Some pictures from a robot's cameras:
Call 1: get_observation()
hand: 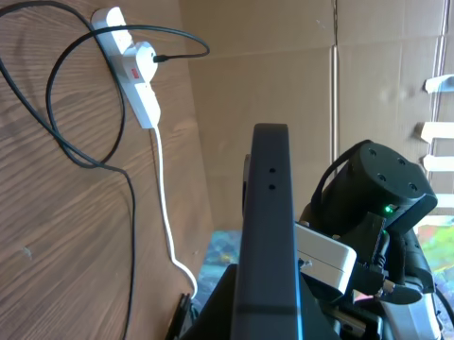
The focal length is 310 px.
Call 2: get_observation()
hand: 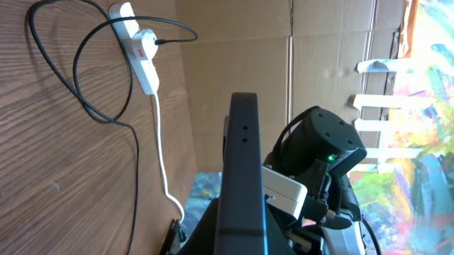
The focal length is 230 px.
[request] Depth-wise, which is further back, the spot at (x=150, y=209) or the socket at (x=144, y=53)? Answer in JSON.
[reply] {"estimate": "spot at (x=150, y=209)"}
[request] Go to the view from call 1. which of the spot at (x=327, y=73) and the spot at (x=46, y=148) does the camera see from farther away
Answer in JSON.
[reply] {"estimate": "spot at (x=327, y=73)"}
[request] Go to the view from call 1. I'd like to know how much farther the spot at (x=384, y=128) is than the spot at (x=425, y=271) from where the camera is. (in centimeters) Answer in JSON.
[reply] {"estimate_cm": 67.4}
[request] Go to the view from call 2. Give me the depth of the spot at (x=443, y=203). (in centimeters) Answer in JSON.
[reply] {"estimate_cm": 112.4}
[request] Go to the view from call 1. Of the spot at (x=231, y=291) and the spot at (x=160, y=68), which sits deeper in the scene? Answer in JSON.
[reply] {"estimate": "spot at (x=160, y=68)"}
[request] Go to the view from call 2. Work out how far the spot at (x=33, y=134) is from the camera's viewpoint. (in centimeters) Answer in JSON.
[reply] {"estimate_cm": 26.5}
